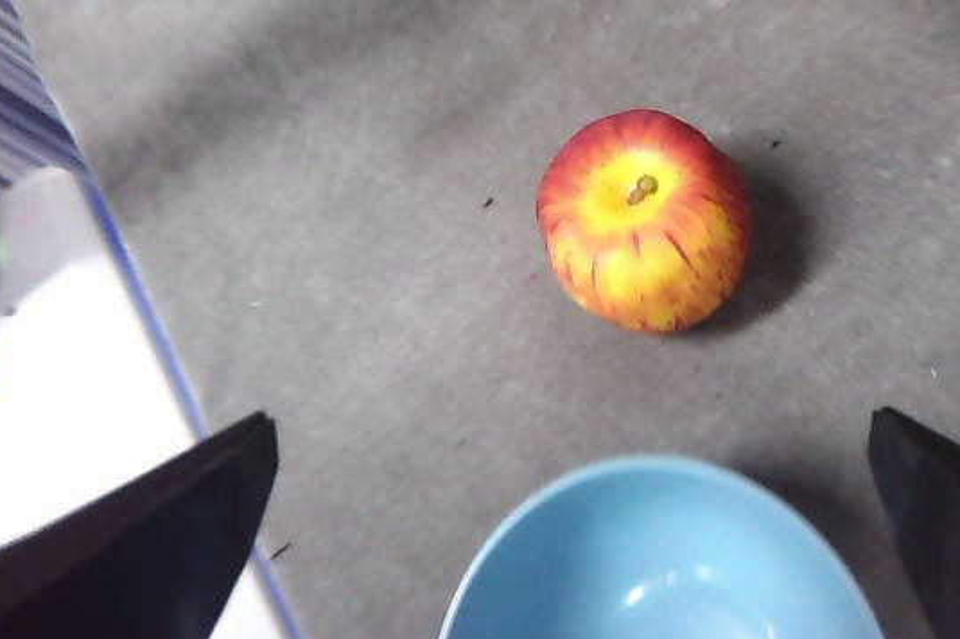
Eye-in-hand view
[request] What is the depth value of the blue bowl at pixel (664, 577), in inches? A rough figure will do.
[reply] 10 in
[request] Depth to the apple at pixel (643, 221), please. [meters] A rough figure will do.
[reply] 0.25 m
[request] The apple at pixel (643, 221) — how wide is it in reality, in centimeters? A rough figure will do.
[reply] 7 cm
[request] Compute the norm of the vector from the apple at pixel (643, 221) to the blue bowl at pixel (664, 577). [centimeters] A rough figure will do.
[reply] 12 cm
